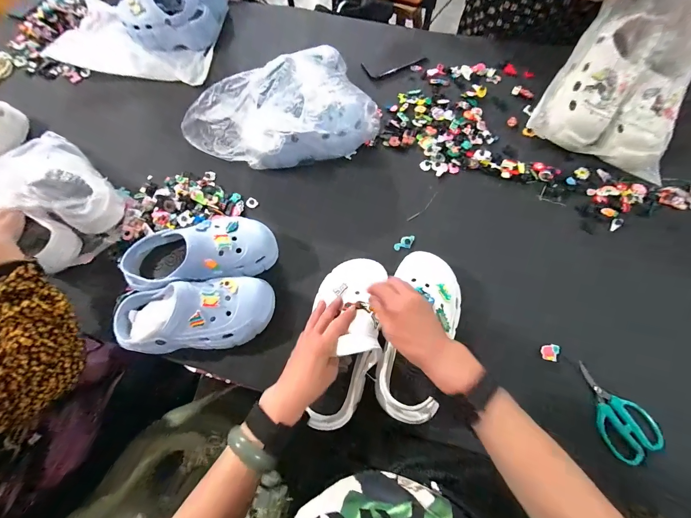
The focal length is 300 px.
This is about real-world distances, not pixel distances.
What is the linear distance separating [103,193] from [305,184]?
1.364 feet

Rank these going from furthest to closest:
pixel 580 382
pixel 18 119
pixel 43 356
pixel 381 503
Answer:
pixel 18 119 → pixel 580 382 → pixel 43 356 → pixel 381 503

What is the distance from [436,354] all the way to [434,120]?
1.881ft

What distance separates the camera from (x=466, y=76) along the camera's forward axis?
760 mm

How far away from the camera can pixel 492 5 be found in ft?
2.54

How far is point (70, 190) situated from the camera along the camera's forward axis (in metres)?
0.57

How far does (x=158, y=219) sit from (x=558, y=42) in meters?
1.01

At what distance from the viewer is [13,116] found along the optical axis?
0.72 metres

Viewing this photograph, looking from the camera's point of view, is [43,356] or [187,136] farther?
[187,136]

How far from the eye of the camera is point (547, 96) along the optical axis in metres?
0.63

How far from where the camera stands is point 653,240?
60.0 centimetres

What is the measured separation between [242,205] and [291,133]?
0.608 ft

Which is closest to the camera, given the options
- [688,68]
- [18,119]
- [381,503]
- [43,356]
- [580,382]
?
[381,503]

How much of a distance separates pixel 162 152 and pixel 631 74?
110.8cm

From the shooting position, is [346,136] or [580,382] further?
[346,136]

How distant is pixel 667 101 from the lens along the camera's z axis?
59.8 centimetres

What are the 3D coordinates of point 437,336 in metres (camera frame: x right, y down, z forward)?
(0.108, 0.091, 0.356)

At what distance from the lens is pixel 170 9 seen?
0.80 meters

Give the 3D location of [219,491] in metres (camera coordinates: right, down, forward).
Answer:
(-0.130, 0.240, 0.312)

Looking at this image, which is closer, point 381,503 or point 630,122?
point 381,503

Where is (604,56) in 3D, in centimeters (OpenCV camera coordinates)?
(51.5, -40.4, 60.3)

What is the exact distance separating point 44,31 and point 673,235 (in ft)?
5.23

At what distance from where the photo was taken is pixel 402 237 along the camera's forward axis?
1.992ft
